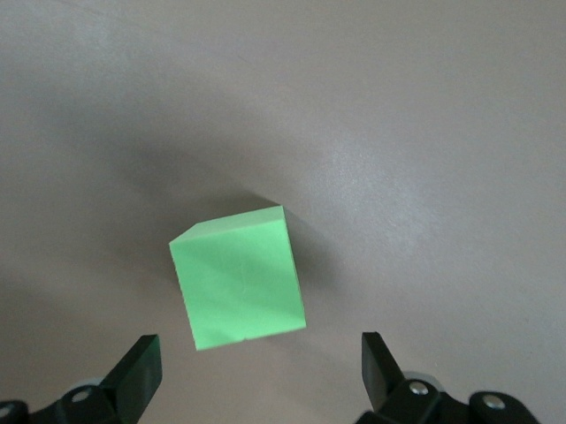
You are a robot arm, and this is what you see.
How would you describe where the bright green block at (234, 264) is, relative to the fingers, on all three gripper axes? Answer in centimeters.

left: 1cm, up: 3cm, forward: 1cm

